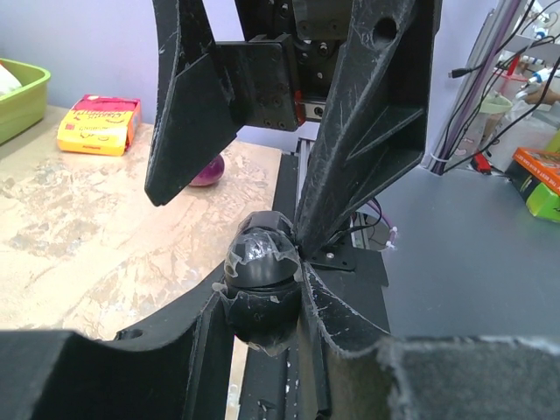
In this image, the depth of the spot at (338, 40) is roughly 15.8 cm.
From the look of it, the spot at (465, 263) is 49.8 cm from the camera.
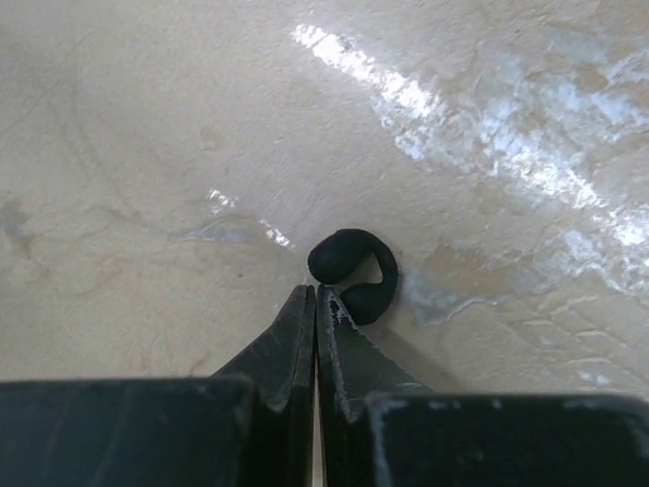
In this image, the depth of the spot at (644, 79) is roughly 12.5 cm.
From the look of it, the spot at (597, 152) is 12.8 cm from the camera.
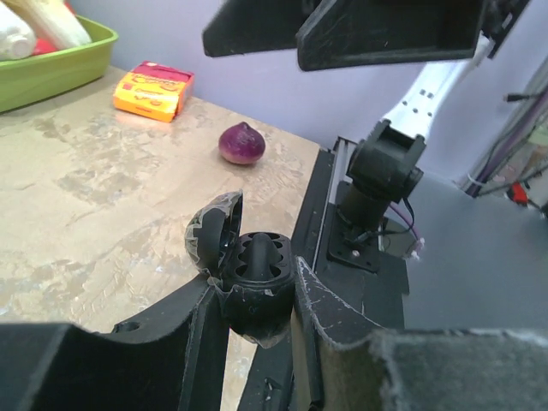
In this image, the depth of the spot at (283, 169) is roughly 58.1 cm.
From the look of it, the spot at (455, 221) is 59.8 cm from the camera.
